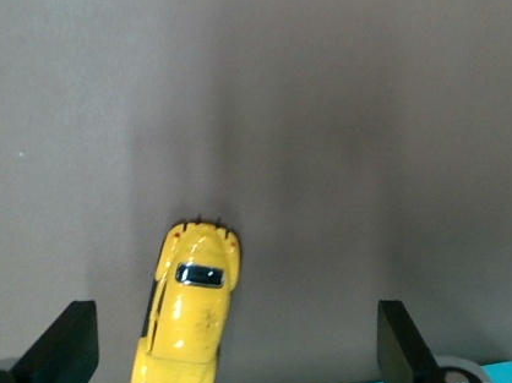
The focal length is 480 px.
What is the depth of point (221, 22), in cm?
26.7
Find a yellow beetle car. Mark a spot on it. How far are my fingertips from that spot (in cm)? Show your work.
Where the fingertips would meet: pixel (238, 309), depth ≈ 16.4 cm
Yellow beetle car: pixel (197, 271), depth ≈ 25.7 cm
Ahead = object depth − fingertip depth = 25.7 − 16.4 = 9.3 cm
Right of the fingertips ≈ -2.8 cm
Down from the fingertips ≈ 1.4 cm
Distance = √(ahead² + right² + down²) = √(9.3² + (-2.8)² + 1.4²) = 9.8 cm
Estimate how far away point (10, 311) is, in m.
0.27
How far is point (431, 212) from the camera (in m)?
0.30
